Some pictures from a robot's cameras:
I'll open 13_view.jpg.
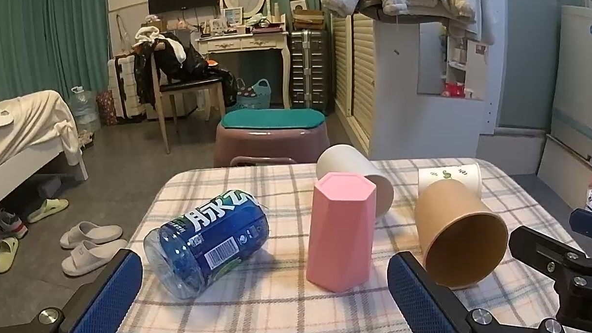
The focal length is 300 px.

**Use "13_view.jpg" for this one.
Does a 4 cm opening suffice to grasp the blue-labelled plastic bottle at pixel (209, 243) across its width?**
no

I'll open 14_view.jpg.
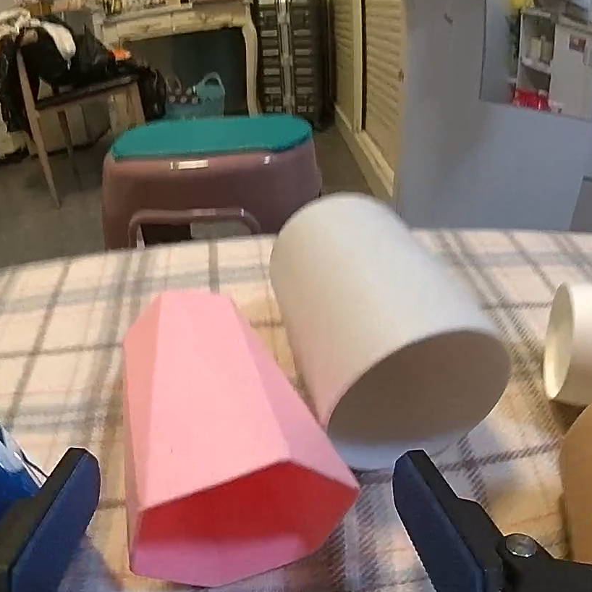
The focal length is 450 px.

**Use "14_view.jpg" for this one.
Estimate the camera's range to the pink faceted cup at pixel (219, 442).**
10.6 cm

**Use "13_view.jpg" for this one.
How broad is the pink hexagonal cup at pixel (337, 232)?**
5.5 cm

